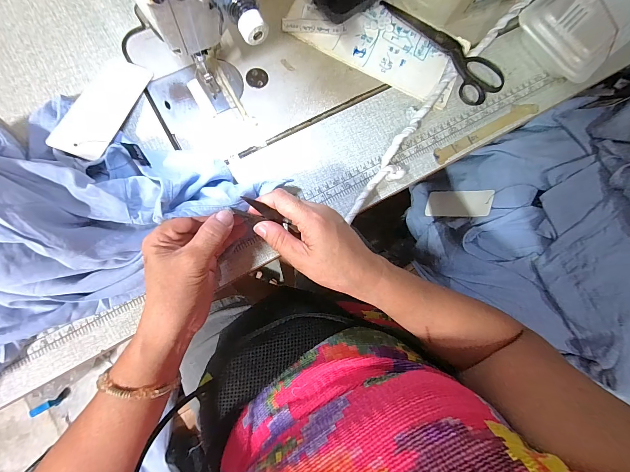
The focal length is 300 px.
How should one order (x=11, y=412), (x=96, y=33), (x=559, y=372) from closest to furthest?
1. (x=559, y=372)
2. (x=96, y=33)
3. (x=11, y=412)

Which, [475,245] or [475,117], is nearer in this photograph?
[475,117]

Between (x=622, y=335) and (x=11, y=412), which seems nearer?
(x=622, y=335)

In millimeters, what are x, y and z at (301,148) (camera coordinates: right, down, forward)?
(-16, -98, 333)

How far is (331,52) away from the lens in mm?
351

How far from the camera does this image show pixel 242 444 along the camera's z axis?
0.30m

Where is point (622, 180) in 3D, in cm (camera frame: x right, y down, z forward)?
(40.5, -7.3, 39.2)

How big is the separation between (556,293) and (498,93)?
301 millimetres

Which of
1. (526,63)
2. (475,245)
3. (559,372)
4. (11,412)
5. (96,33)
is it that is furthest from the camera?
(11,412)

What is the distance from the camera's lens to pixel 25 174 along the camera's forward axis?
248 millimetres

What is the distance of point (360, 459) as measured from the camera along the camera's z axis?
0.21 m

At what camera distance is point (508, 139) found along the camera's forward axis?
474 mm

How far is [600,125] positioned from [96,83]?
65.7 centimetres

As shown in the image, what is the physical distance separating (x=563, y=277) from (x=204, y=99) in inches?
21.01

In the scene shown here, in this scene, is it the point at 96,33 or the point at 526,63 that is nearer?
the point at 96,33

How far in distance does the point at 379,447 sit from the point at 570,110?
0.55 m

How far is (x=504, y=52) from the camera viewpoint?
1.256 ft

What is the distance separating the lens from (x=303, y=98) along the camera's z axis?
0.34 meters

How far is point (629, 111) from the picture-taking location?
0.42 meters

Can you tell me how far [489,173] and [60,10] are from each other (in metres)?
0.61

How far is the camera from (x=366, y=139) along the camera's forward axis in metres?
0.34

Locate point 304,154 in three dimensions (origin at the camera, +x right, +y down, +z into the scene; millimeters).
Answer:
(-12, -92, 333)

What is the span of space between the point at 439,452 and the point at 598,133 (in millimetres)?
493
